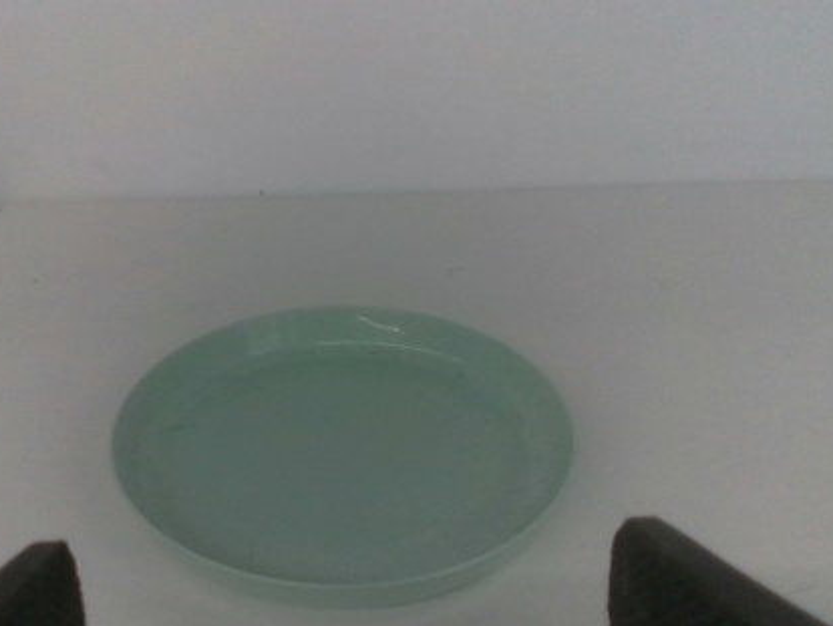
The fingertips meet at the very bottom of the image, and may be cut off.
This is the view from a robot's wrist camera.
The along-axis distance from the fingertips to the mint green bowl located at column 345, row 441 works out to 252 mm.
